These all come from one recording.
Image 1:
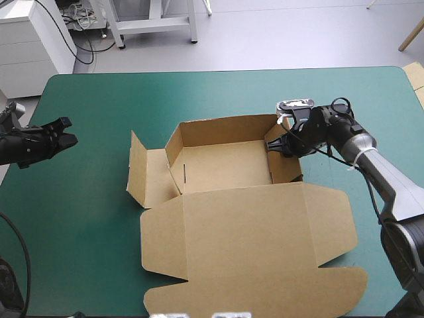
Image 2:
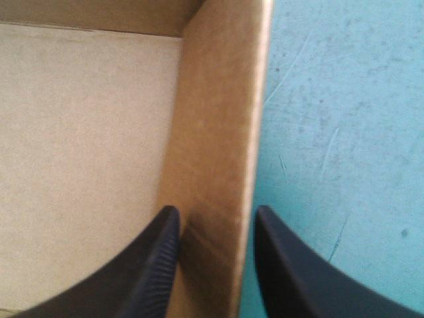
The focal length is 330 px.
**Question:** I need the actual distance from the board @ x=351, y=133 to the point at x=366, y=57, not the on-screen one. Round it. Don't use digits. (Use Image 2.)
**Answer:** Four centimetres

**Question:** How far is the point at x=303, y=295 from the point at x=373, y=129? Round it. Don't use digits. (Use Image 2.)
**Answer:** Fifteen centimetres

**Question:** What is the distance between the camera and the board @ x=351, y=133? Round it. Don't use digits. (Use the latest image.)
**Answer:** Nineteen centimetres

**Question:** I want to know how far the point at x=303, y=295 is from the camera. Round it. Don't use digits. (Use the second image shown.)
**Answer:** Seven centimetres

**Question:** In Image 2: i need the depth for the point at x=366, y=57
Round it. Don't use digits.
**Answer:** Nineteen centimetres

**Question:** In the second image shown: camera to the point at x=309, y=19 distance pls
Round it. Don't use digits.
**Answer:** Nineteen centimetres

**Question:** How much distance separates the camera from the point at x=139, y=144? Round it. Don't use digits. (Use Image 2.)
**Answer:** Twenty centimetres

